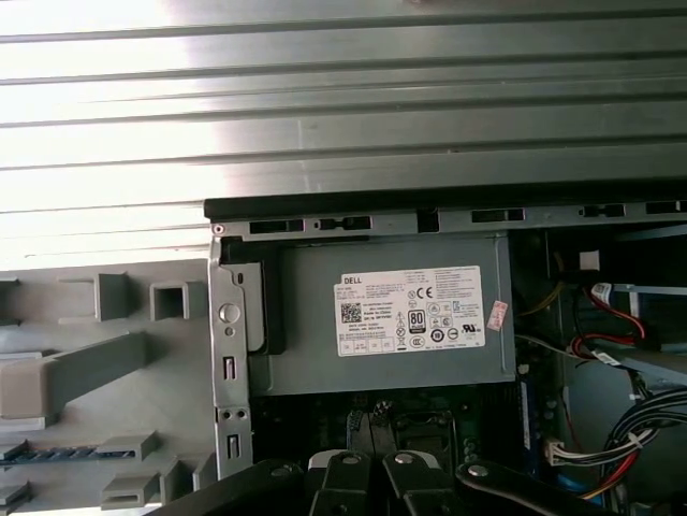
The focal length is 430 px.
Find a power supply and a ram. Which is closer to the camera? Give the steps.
Power supply: pixel (385, 312), depth: about 22.2 cm
Ram: pixel (44, 455), depth: about 35.2 cm
Depths: 22.2 < 35.2
Closer to the camera: power supply
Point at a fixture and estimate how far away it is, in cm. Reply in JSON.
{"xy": [76, 371], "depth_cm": 26.2}
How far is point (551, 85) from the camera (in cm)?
38.7
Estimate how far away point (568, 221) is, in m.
0.215
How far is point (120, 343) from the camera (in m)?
0.329
